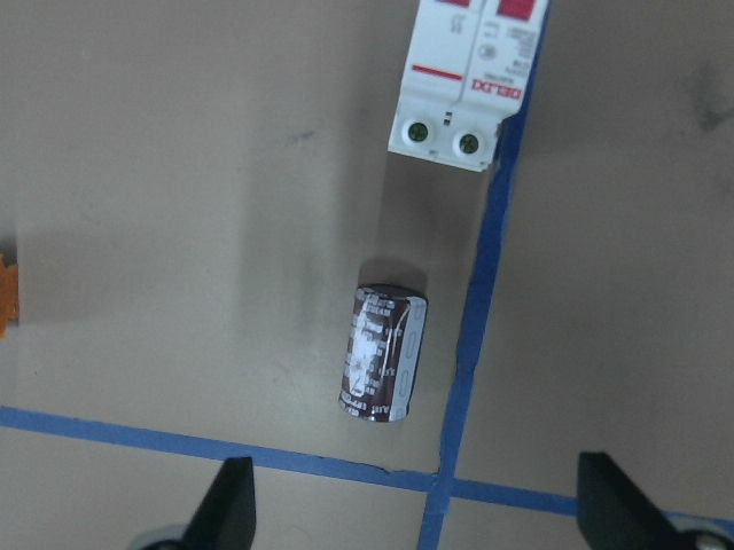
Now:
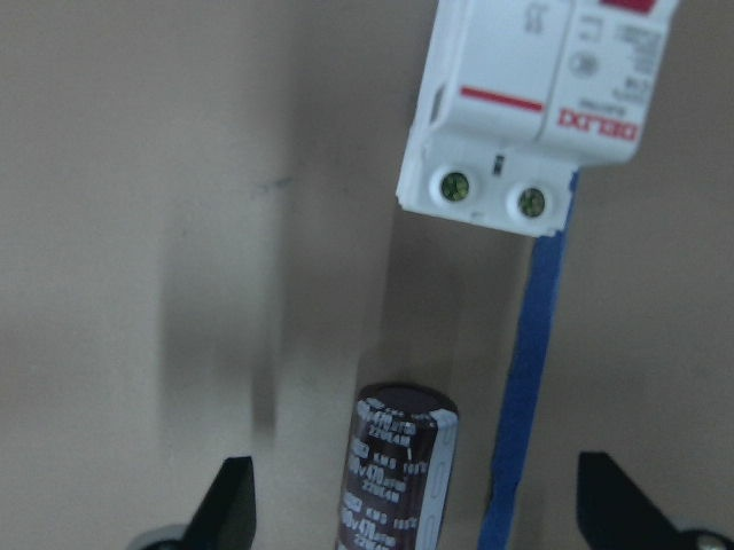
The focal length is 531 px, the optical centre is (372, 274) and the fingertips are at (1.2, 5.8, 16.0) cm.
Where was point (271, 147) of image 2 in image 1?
[299, 109]
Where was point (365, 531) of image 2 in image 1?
[359, 378]
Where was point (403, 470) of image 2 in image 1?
[386, 334]
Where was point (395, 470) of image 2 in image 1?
[380, 334]
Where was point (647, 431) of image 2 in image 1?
[574, 329]
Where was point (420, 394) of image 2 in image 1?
[403, 290]
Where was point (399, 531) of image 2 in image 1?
[382, 377]
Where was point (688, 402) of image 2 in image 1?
[604, 307]
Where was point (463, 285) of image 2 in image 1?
[436, 214]
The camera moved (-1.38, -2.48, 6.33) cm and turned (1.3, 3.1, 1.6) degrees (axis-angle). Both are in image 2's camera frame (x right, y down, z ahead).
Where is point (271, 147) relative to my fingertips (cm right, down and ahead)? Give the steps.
Match in image 1: (299, 109)
Lens distortion: small
With the camera's turn undone = (299, 109) rotated by (-1.3, -3.1, -1.6) degrees = (266, 123)
Shift in y = 123 - 147 = -24 px
Pixels from centre = 123 - 274 = -151 px
Depth = (focal length * move down - pixels from centre * move ahead) / shift = (531 * (-2.48) - (-151) * 6.33) / (-24) = (-1316.88 - (-955.83)) / (-24) = -361.05 / (-24) = 15.0 cm
Right of the camera = (x - centre x) * depth / focal length = (271 - 372) * 15.0 / 531 = -2.9 cm
Down from the camera = (y - centre y) * depth / focal length = (147 - 274) * 15.0 / 531 = -3.6 cm
Offset = (right, down, depth) - fingertips = (-2.9, -3.6, 15.0) - (1.2, 5.8, 16.0) = (-4.1, -9.4, -1.0) cm
Between the fingers? no
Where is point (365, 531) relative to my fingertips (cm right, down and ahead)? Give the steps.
Match in image 1: (359, 378)
Lens distortion: small
With the camera's turn undone = (359, 378) rotated by (-1.3, -3.1, -1.6) degrees = (333, 392)
Shift in y = 392 - 531 = -139 px
Pixels from centre = 392 - 274 = 118 px
Depth = (focal length * move down - pixels from centre * move ahead) / shift = (531 * (-2.48) - 118 * 6.33) / (-139) = (-1316.88 - 746.94) / (-139) = -2063.82 / (-139) = 14.8 cm
Right of the camera = (x - centre x) * depth / focal length = (365 - 372) * 14.8 / 531 = -0.2 cm
Down from the camera = (y - centre y) * depth / focal length = (531 - 274) * 14.8 / 531 = 7.2 cm
Offset = (right, down, depth) - fingertips = (-0.2, 7.2, 14.8) - (1.2, 5.8, 16.0) = (-1.4, 1.4, -1.2) cm
Between the fingers? maybe
